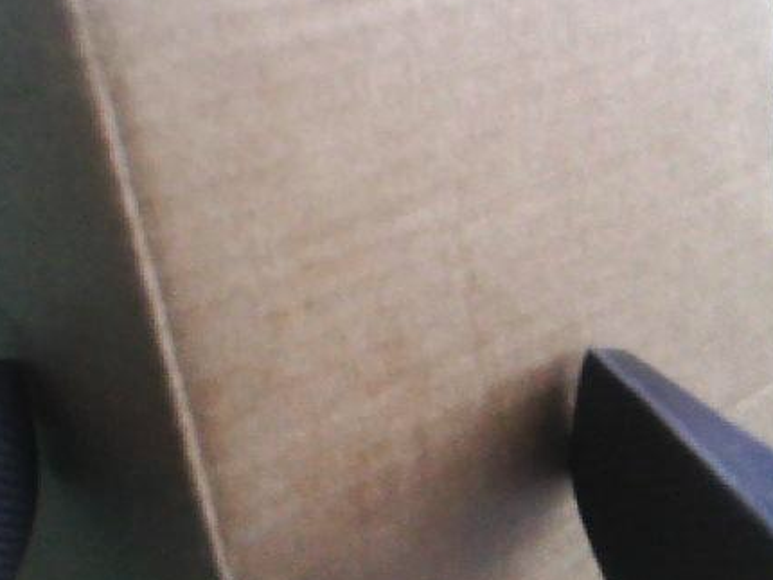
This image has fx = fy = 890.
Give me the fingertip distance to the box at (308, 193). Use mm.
approx. 38mm

